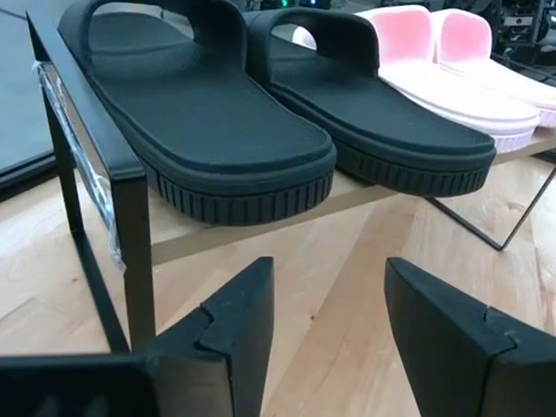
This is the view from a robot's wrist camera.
Operator: Tell me the distance from the viewpoint to the spot at (460, 329). In centimeters, please.
Robot: 6.6 centimetres
Operator: Estimate the distance that separates the spot at (460, 329) and the spot at (488, 120). In centimeters, please.
Robot: 20.8 centimetres
Operator: Between the spot at (228, 326) and the spot at (402, 146), how far is it, in centimeters?
Robot: 13.5 centimetres
Operator: Can you tell if the spot at (402, 146) is more than 11 centimetres away from the camera?
Robot: yes
